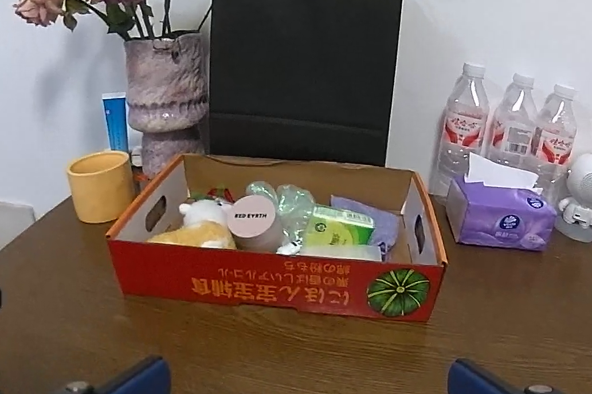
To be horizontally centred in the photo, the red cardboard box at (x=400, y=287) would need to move left.
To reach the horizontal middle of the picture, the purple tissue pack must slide left.
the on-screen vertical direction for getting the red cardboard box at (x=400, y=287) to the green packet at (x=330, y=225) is up
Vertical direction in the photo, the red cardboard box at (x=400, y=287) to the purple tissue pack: up.
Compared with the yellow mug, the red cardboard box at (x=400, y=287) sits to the right in the photo.
